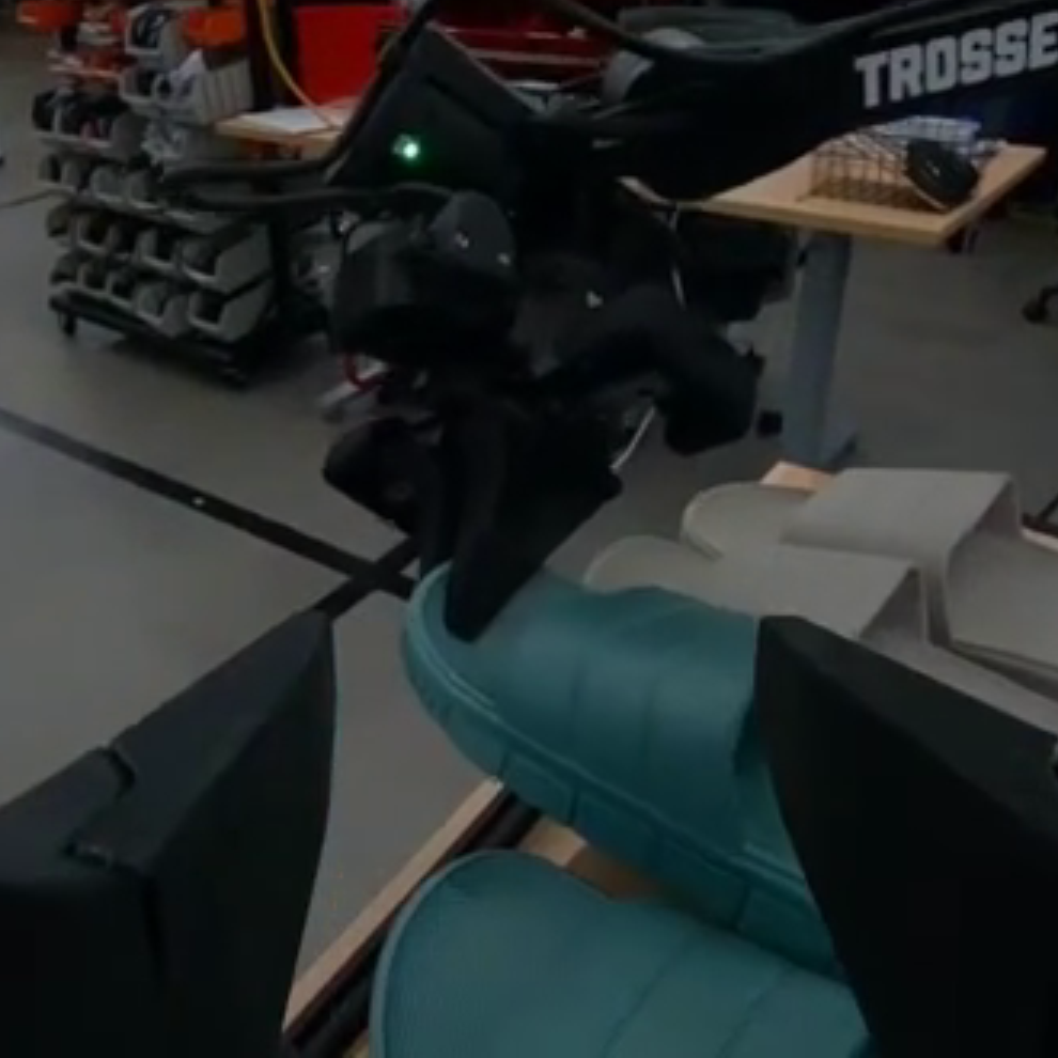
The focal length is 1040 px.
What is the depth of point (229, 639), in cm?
205.7
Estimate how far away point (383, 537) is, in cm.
237.2
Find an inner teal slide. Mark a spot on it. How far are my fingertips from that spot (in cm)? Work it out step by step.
Where the fingertips would meet: pixel (548, 671), depth ≈ 11.0 cm
Inner teal slide: pixel (591, 703), depth ≈ 29.9 cm
Ahead = object depth - fingertip depth = 29.9 - 11.0 = 18.9 cm
Right of the fingertips ≈ 3.0 cm
Down from the fingertips ≈ 4.2 cm
Distance = √(ahead² + right² + down²) = √(18.9² + 3.0² + 4.2²) = 19.6 cm
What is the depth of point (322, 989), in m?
0.48
